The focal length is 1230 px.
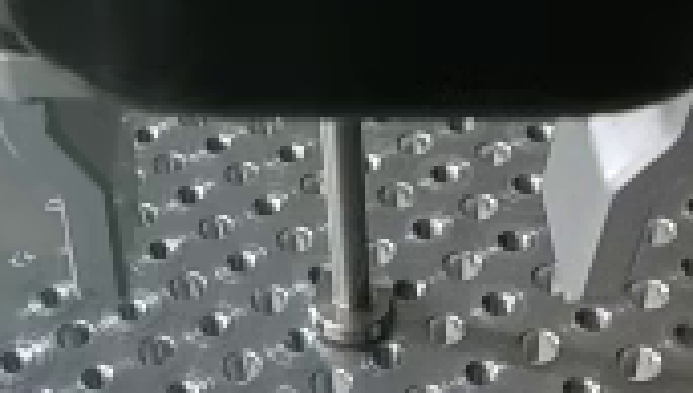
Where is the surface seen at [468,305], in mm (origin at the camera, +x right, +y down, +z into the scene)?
(27, 24, 276)

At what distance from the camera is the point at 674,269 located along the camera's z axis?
28.0 centimetres

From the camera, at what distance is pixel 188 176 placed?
31.2cm

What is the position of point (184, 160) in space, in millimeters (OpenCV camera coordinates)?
(-42, -9, 318)

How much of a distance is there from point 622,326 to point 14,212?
14.9 cm

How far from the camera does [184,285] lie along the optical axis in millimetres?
285

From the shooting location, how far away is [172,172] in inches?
12.35

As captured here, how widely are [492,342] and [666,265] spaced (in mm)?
45

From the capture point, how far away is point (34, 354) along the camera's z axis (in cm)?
27.0

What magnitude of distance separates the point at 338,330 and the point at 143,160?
8.1 centimetres

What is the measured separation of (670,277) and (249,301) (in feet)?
0.306

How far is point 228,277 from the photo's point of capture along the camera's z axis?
0.936ft

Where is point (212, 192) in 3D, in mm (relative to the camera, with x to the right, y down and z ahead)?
(-34, -1, 307)

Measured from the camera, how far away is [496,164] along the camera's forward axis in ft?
1.016

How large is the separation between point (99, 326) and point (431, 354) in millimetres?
75

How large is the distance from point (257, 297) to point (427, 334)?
40 millimetres

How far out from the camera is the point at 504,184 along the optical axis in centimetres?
30.4

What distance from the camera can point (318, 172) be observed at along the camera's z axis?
12.23 inches
